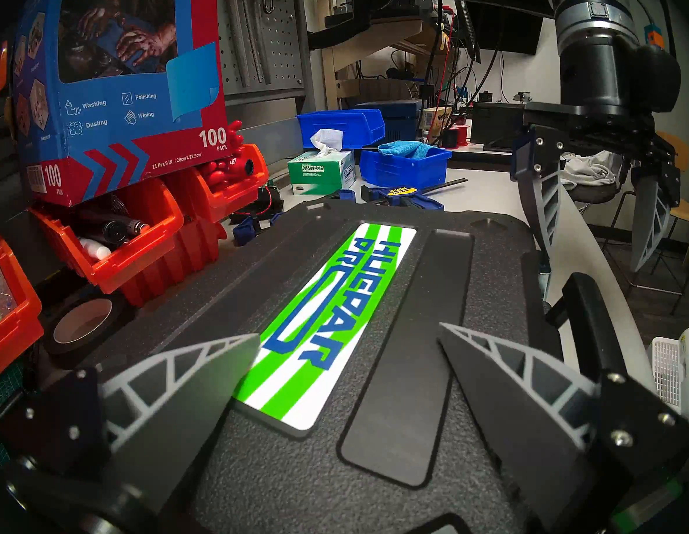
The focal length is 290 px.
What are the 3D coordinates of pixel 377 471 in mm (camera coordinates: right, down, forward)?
(9, 57, 74)

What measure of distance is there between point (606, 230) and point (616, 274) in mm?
530

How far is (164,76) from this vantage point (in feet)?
0.697

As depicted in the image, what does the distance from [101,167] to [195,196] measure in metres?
0.113

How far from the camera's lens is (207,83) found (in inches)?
10.11

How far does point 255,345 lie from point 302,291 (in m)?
0.042

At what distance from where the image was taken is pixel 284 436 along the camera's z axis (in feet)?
0.278

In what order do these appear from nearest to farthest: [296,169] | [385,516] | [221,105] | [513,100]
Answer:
[385,516]
[221,105]
[296,169]
[513,100]

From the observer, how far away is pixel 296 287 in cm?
14.9

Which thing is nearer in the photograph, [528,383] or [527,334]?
[528,383]

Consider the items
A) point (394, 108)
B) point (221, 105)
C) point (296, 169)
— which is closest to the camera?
point (221, 105)

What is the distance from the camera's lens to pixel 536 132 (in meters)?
0.168

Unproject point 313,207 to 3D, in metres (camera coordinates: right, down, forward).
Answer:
(-0.026, -0.051, 0.239)

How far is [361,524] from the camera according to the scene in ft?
0.204

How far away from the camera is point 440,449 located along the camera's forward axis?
7.7cm

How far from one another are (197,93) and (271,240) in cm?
18.5

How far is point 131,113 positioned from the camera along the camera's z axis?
0.648ft

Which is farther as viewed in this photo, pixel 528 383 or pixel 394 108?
pixel 394 108

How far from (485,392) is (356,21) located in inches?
30.81

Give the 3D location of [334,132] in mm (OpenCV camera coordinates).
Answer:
(-22, -301, 619)

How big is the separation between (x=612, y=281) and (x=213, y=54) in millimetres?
526

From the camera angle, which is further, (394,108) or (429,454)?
(394,108)

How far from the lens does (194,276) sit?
385mm
